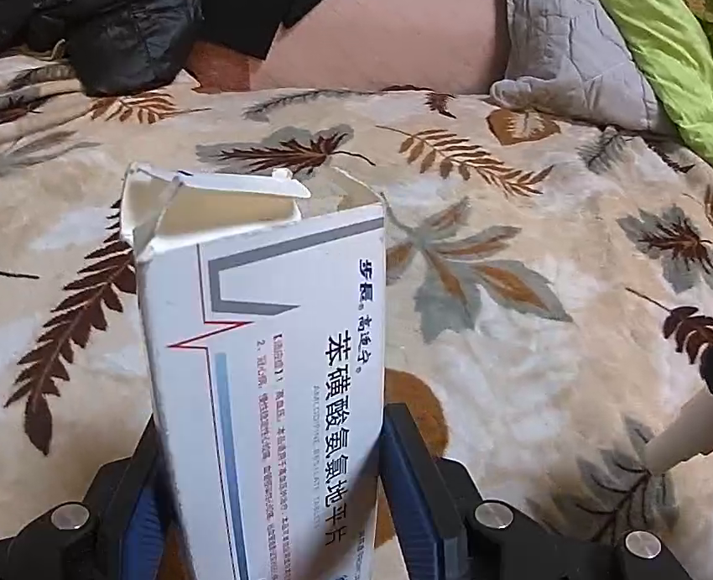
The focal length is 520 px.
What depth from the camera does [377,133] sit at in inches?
19.98

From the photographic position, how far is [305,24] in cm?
62.9

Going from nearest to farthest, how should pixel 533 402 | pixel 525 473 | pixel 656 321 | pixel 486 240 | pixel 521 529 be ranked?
pixel 521 529 < pixel 525 473 < pixel 533 402 < pixel 656 321 < pixel 486 240

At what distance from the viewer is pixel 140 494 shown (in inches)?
3.10

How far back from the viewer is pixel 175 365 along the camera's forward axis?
73 millimetres

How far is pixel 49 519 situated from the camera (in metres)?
0.068

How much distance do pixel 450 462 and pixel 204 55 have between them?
652mm

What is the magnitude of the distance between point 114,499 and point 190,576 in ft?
0.086

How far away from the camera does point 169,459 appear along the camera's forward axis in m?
0.077

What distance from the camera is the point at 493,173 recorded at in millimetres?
464

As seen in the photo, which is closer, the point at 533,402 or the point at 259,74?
the point at 533,402

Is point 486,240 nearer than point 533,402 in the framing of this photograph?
No

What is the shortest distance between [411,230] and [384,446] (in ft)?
0.853

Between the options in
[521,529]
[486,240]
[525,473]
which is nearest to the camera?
[521,529]

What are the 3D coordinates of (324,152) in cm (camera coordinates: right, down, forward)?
(-2.7, -12.3, 45.3)

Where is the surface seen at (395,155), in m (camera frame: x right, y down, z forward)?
(0.038, -0.123, 0.465)

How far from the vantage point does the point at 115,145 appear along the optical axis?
406 millimetres

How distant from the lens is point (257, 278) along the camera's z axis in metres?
0.079

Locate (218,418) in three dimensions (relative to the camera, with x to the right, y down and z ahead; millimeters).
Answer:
(-22, 21, 80)

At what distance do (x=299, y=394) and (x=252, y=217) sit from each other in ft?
0.106

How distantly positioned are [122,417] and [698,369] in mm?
324

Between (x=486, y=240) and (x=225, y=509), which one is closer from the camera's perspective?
(x=225, y=509)
